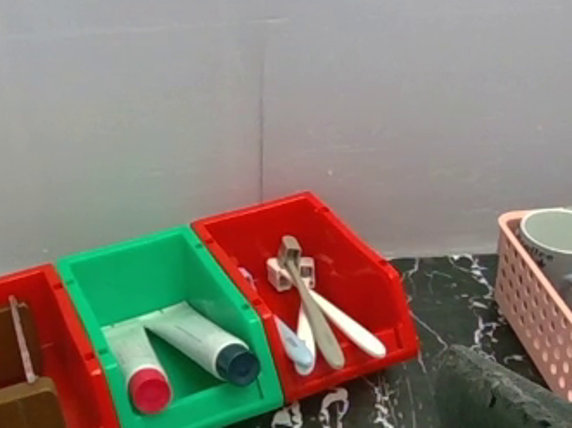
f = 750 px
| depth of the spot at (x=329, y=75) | 66.3 centimeters. |
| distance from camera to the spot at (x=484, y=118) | 70.3 centimeters. |
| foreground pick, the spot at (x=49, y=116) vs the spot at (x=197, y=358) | The spot at (x=197, y=358). |
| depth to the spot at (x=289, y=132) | 68.4 centimeters. |
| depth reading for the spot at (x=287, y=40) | 64.3 centimeters. |
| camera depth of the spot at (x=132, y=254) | 62.1 centimeters. |
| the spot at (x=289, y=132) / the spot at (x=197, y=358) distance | 23.5 centimeters. |
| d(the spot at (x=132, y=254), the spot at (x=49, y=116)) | 14.5 centimeters. |
